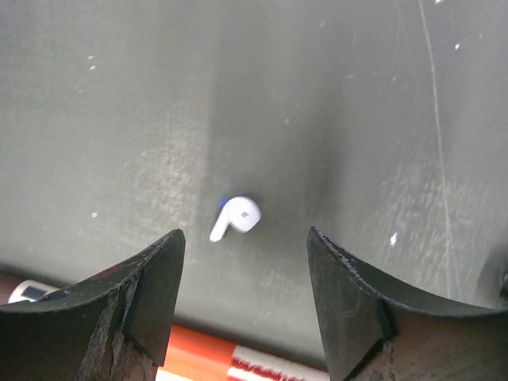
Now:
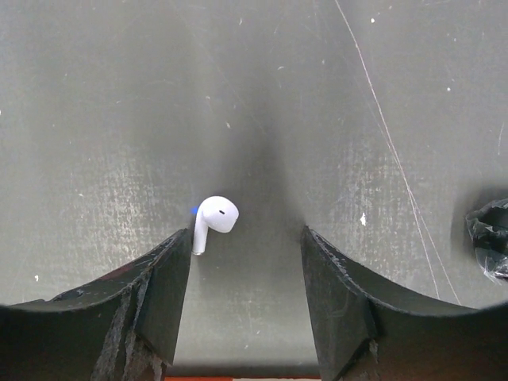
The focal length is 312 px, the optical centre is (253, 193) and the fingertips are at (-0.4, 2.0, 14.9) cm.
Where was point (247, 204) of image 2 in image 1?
[285, 198]
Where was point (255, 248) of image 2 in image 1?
[284, 238]
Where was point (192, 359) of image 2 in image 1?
[205, 319]
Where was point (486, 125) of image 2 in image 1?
out of view
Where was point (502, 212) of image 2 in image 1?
out of view
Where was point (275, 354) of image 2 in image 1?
[279, 336]
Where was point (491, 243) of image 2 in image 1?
out of view
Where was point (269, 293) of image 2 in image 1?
[287, 282]
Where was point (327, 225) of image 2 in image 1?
[357, 235]
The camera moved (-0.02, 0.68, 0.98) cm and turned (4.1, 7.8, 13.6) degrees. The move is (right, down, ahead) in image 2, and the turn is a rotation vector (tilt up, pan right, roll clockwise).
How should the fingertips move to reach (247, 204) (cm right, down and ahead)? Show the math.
In image 1: (285, 198)
Lens distortion: small
Corrected for the turn = (285, 198) rotated by (-4.1, -7.8, -13.6) degrees = (246, 217)
Disparity in y = 217 - 204 = 13 px
Pixels from centre = 217 - 193 = 24 px
Depth = (focal length × move down - pixels from centre × move ahead) / disparity = (312 × 0.68 - 24 × 0.98) / 13 = (212.16 - 23.52) / 13 = 188.64 / 13 = 14.5 cm
Right of the camera = (x - centre x) × depth / focal length = (247 - 253) × 14.5 / 312 = -0.3 cm
Down from the camera = (y - centre y) × depth / focal length = (204 - 193) × 14.5 / 312 = 0.5 cm
From the fingertips = (right, down, depth) - fingertips = (-0.3, 0.5, 14.5) - (-0.4, 2.0, 14.9) = (0.1, -1.5, -0.4) cm
Between the fingers? maybe
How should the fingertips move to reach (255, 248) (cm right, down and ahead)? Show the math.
In image 1: (284, 238)
Lens distortion: small
Corrected for the turn = (284, 238) rotated by (-4.1, -7.8, -13.6) degrees = (254, 257)
Disparity in y = 257 - 248 = 9 px, too small to triangulate
Estimated depth ≈ 15.4 cm
Right of the camera = (x - centre x) × depth / focal length = (255 - 253) × 15.4 / 312 = 0.1 cm
Down from the camera = (y - centre y) × depth / focal length = (248 - 193) × 15.4 / 312 = 2.7 cm
From the fingertips = (right, down, depth) - fingertips = (0.1, 2.7, 15.4) - (-0.4, 2.0, 14.9) = (0.5, 0.7, 0.5) cm
Between the fingers? yes
